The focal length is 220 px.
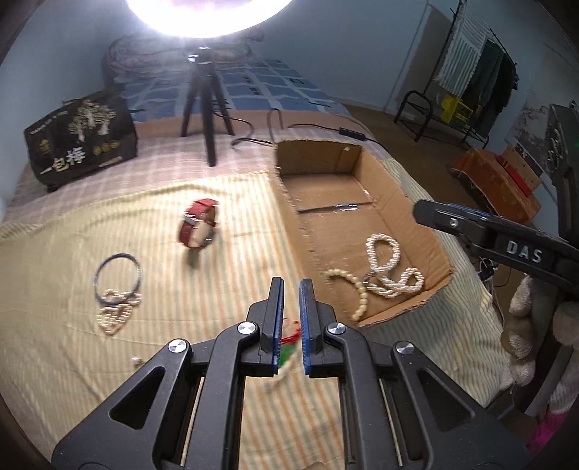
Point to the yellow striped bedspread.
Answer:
[91, 224]

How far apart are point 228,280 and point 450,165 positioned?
6.352ft

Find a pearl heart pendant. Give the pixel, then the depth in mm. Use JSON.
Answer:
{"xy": [116, 293], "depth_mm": 186}

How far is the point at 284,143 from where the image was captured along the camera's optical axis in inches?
11.98

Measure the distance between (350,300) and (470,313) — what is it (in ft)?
0.746

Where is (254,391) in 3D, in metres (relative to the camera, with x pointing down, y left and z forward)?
(0.152, 0.033, 0.165)

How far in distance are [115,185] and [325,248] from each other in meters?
0.345

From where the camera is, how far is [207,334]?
0.625ft

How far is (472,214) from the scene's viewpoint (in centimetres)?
9.9

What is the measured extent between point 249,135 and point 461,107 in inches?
85.18

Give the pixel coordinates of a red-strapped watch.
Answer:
[198, 229]

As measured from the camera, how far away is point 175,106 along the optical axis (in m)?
0.508

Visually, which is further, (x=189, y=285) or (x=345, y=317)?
(x=189, y=285)

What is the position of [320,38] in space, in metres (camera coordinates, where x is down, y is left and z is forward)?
(-1.383, -0.216, 1.172)

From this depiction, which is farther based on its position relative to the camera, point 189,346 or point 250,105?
point 250,105

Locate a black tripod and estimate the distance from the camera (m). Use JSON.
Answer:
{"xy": [206, 109], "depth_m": 0.305}

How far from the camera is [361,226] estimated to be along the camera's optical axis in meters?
0.314

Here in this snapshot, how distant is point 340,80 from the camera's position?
1.518m

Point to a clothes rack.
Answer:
[470,80]

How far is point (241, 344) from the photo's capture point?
70 millimetres

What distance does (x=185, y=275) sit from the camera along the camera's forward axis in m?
0.223
